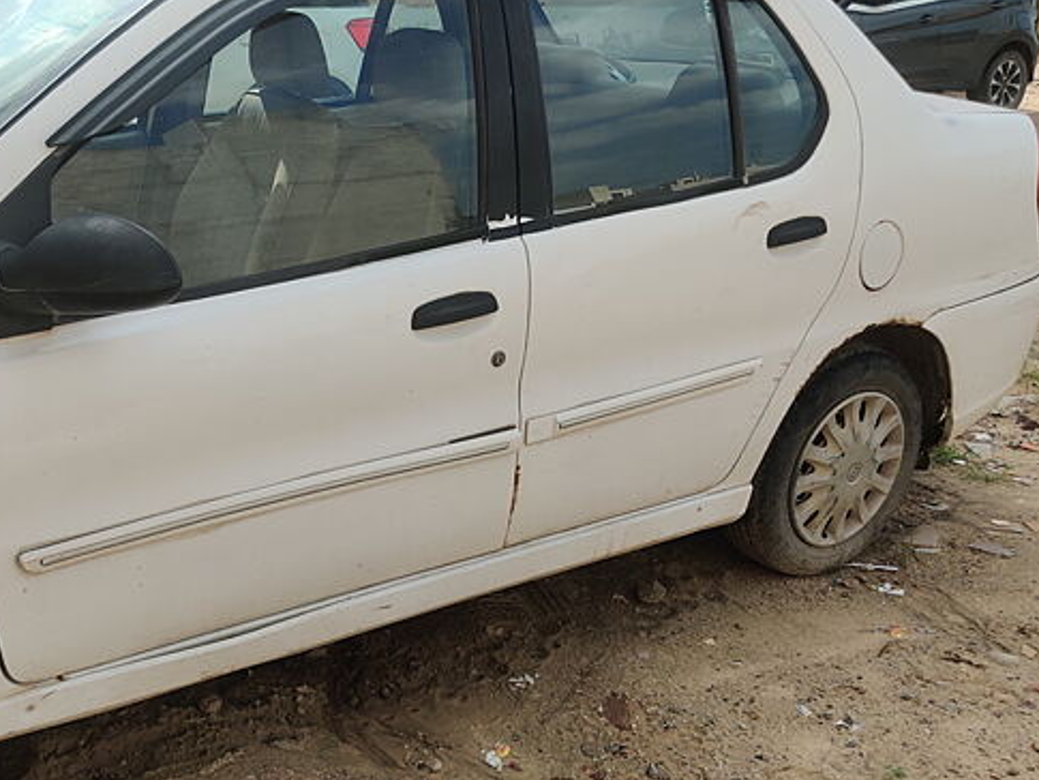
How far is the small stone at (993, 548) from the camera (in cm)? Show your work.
Endpoints: (966, 545), (1013, 556)
Actual size ≈ 15.0 cm
Size in pixels = sqrt((1013 - 966)^2 + (556 - 545)^2) = 48 px
Focal length ≈ 1430 px
Distance = focal length * actual size / size in pixels = 1430 * 15.0 / 48 = 446.9 cm
